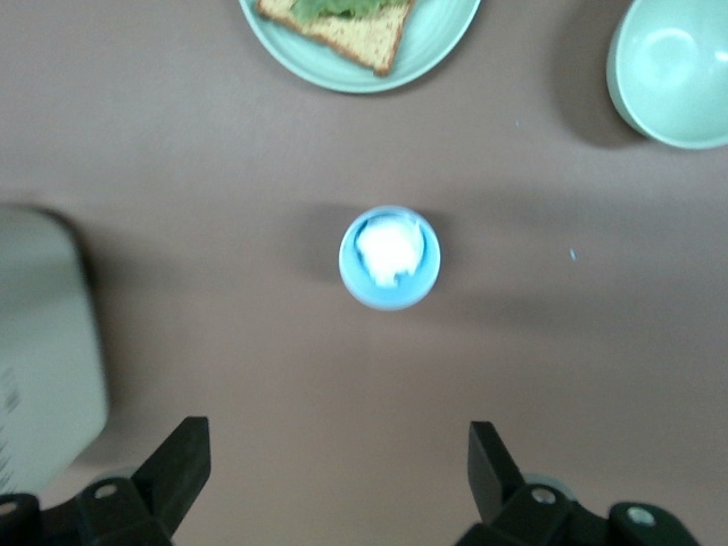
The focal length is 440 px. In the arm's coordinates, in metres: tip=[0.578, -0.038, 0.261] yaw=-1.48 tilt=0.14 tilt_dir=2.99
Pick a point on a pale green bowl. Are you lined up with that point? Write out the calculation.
Pale green bowl: pixel (668, 51)
Spot straight below the gripper: (362, 302)
Gap right in the image ≈ 0.253 m
Gap up in the image ≈ 0.195 m
Image right, in the arm's axes = (cos(yaw), sin(yaw)) = (cos(-1.48), sin(-1.48)) = (0.091, -0.996)
Image up, in the arm's axes = (-sin(yaw), cos(yaw)) = (0.996, 0.091)
Move = gap right · image right + gap up · image up = 0.253 · (0.091, -0.996) + 0.195 · (0.996, 0.091) = (0.217, -0.234) m
Target = tip + move = (0.578, -0.038) + (0.217, -0.234) = (0.795, -0.272) m
Distance to move = √(0.217² + (-0.234)²) = 0.319 m
Lined up (within 0.02 m)? 0.319 ≥ 0.02, so no
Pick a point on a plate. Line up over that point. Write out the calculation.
Plate: pixel (438, 23)
Spot straight below the gripper: (362, 302)
Gap right in the image ≈ 0.064 m
Gap up in the image ≈ 0.221 m
Image right, in the arm's axes = (cos(yaw), sin(yaw)) = (cos(-1.48), sin(-1.48)) = (0.091, -0.996)
Image up, in the arm's axes = (-sin(yaw), cos(yaw)) = (0.996, 0.091)
Move = gap right · image right + gap up · image up = 0.064 · (0.091, -0.996) + 0.221 · (0.996, 0.091) = (0.226, -0.044) m
Target = tip + move = (0.578, -0.038) + (0.226, -0.044) = (0.804, -0.082) m
Distance to move = √(0.226² + (-0.044)²) = 0.230 m
Lined up before moving (within 0.02 m)? 0.230 ≥ 0.02, so no
